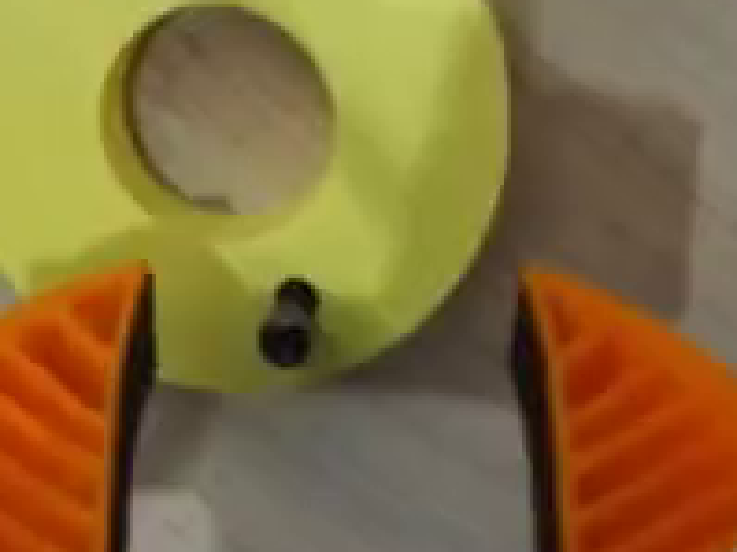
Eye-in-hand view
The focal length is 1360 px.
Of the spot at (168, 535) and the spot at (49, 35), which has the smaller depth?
The spot at (49, 35) is closer.

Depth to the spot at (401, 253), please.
21.7 cm or so.

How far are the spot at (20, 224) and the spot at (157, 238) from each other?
It comes to 2.3 cm.

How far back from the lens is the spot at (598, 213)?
Estimated at 22.8 cm.

